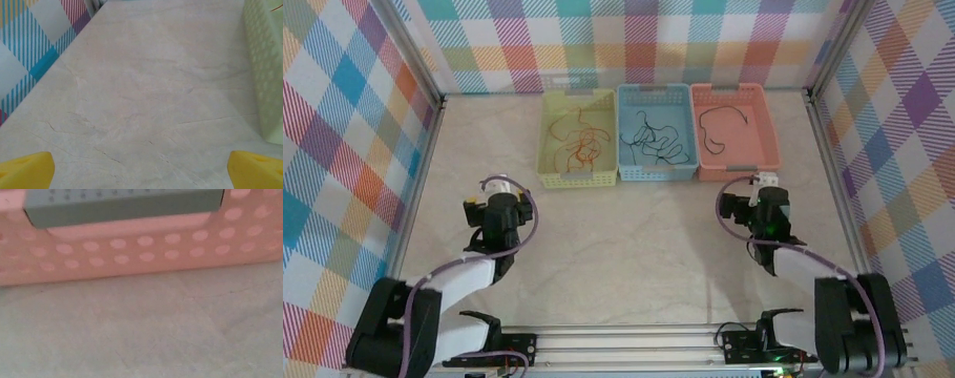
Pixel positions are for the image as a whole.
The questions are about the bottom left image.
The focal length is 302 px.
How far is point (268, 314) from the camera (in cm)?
17.5
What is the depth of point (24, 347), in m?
0.177
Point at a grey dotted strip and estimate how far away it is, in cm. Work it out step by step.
Pixel: (124, 197)
Edges: (24, 209), (223, 189)
Apparent span = √((223 − 24)² + (209 − 189)²) = 200 px
Actual span ≈ 7.8 cm
Distance = focal length × actual span ÷ apparent span = 302 × 7.8 ÷ 200 = 11.8 cm
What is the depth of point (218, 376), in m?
0.159
